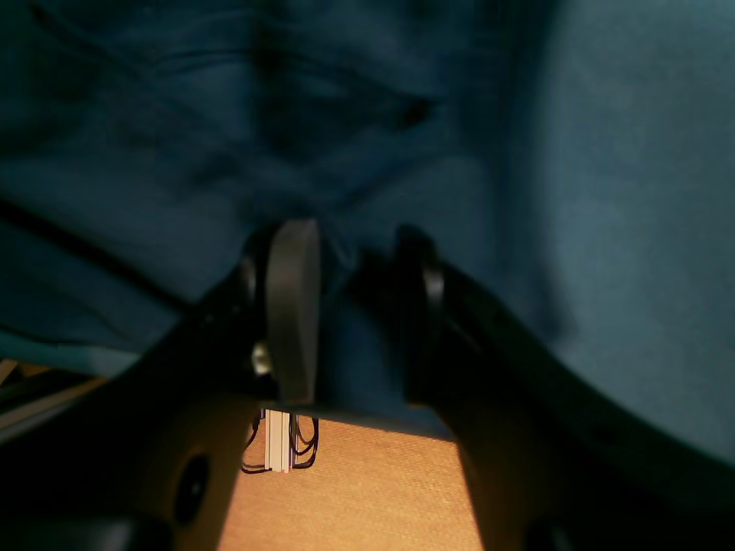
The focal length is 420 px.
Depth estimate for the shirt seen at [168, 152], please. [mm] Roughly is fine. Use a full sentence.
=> The shirt seen at [168, 152] sits 156 millimetres from the camera.
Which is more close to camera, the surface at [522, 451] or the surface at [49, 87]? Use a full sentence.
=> Between the surface at [522, 451] and the surface at [49, 87], the one that comes first in depth is the surface at [522, 451].
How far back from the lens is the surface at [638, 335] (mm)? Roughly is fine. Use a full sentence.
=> The surface at [638, 335] has a depth from the camera of 157 millimetres.
